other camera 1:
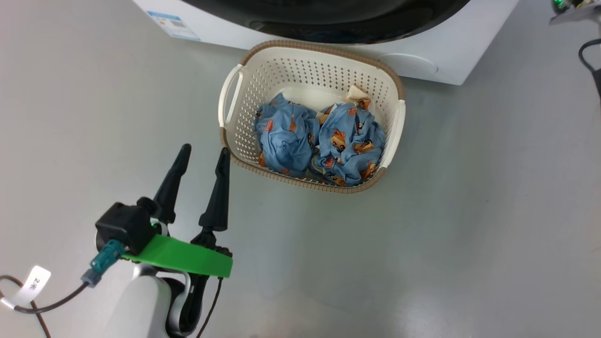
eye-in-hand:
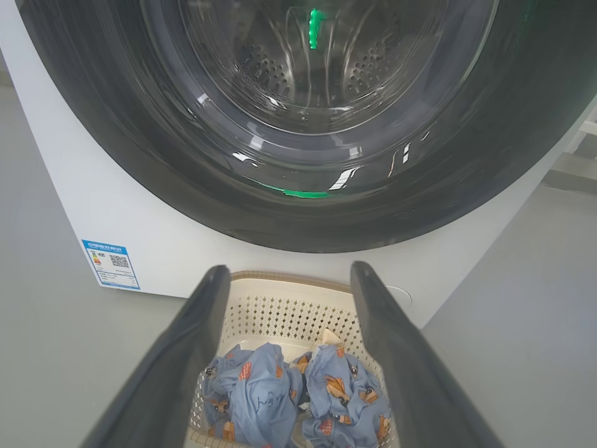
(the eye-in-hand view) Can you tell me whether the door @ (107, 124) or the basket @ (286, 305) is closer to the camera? the door
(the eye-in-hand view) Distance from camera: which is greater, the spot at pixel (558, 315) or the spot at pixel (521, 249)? the spot at pixel (521, 249)
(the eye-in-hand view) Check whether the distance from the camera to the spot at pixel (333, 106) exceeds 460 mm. no
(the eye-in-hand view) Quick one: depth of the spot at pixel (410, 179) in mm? 308 mm
